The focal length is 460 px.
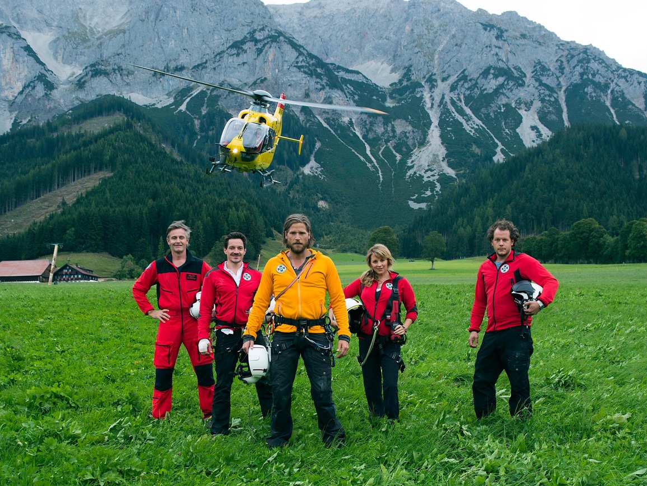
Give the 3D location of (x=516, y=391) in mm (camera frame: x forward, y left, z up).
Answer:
(6265, -2631, -2020)

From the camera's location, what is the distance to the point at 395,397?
6.59 meters

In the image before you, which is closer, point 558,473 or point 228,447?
point 558,473

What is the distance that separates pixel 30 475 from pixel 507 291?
18.9 feet

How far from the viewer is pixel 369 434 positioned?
6054mm

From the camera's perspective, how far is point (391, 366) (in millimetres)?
6606

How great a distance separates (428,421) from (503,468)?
6.06 ft

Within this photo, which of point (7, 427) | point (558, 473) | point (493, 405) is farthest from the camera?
point (493, 405)

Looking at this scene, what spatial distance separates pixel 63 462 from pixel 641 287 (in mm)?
28395

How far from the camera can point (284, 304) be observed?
5957mm

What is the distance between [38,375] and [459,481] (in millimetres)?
8053

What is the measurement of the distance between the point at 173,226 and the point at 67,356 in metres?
5.80

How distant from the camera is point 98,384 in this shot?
338 inches

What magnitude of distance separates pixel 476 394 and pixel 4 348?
35.1 ft

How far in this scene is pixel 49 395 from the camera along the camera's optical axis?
7009 mm

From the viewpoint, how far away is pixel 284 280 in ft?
19.8

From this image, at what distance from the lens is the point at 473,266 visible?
236 feet

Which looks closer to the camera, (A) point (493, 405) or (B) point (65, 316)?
(A) point (493, 405)

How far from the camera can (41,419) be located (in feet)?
19.9

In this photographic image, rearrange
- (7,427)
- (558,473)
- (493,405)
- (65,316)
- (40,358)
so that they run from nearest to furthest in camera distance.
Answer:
(558,473)
(7,427)
(493,405)
(40,358)
(65,316)

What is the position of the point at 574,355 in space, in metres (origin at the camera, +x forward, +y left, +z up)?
(10.61, -5.81, -2.61)

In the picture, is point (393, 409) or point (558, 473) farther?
point (393, 409)

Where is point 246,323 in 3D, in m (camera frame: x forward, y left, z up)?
(6.56, 1.09, -1.15)
